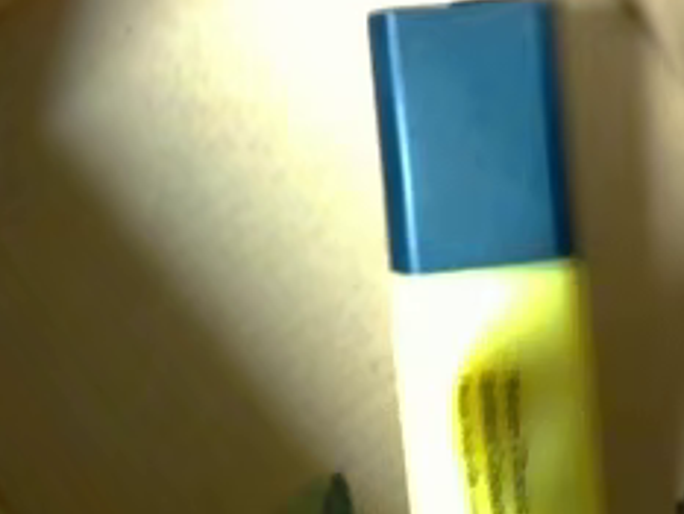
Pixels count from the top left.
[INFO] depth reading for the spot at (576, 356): 4 inches
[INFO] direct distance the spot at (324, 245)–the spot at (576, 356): 2 inches
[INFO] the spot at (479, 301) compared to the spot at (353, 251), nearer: The spot at (479, 301)
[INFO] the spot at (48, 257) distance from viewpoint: 6 inches
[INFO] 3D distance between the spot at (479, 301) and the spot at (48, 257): 3 inches
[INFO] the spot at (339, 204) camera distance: 6 inches
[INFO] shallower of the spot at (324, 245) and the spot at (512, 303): The spot at (512, 303)
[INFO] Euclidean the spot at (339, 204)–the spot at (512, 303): 2 inches
